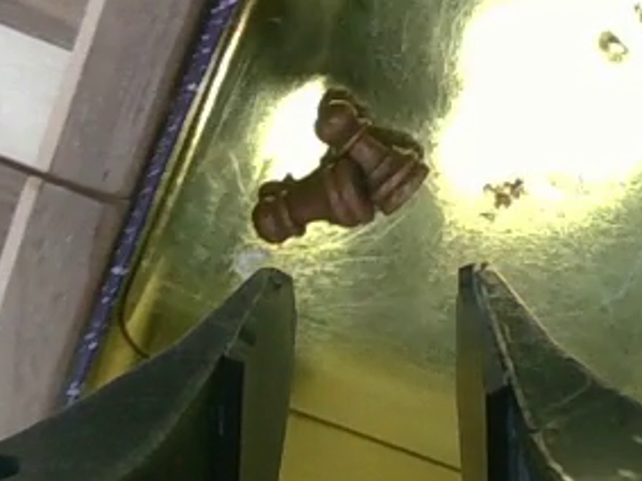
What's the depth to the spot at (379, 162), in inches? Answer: approximately 8.7 in
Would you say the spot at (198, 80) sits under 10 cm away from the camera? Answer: no
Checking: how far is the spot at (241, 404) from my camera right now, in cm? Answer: approximately 12.0 cm
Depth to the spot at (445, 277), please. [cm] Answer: approximately 24.6 cm
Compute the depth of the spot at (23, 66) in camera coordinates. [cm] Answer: approximately 20.8 cm
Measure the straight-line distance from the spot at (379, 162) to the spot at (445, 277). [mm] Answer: approximately 40 mm
